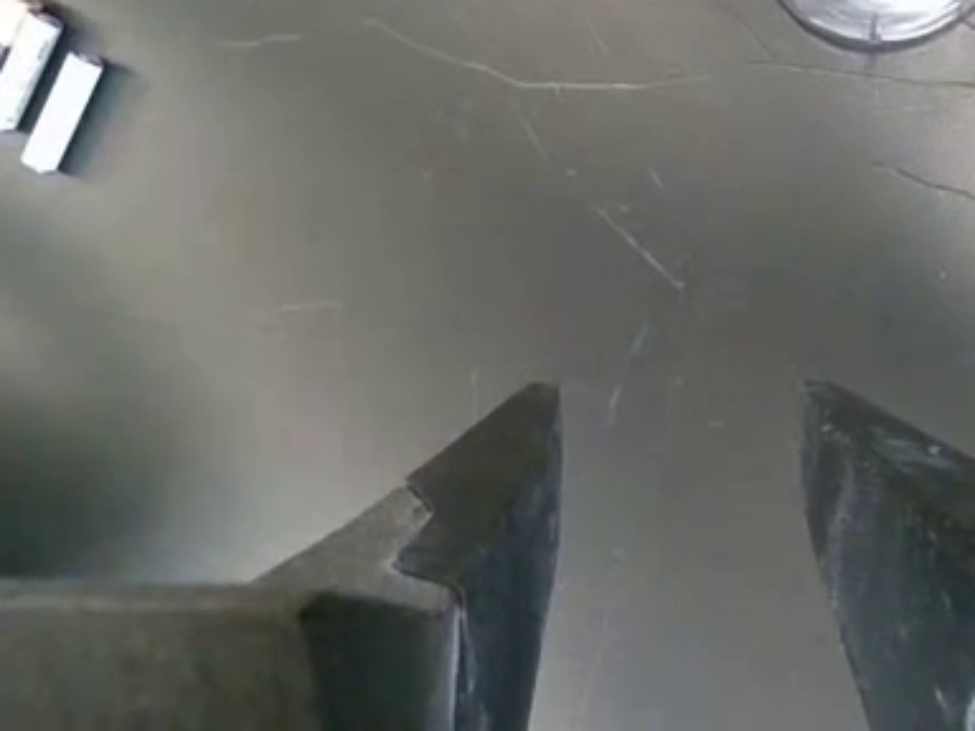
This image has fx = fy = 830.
Should a stitched panorama frame go on the left or right edge to reveal more space on the silvery-white battery near column 82, row 67's side of the gripper?
A. left
B. right
-> A
Which vertical rule-of-thirds line is the silvery-white battery near column 82, row 67 nearer to: left or right?
A. left
B. right
-> A
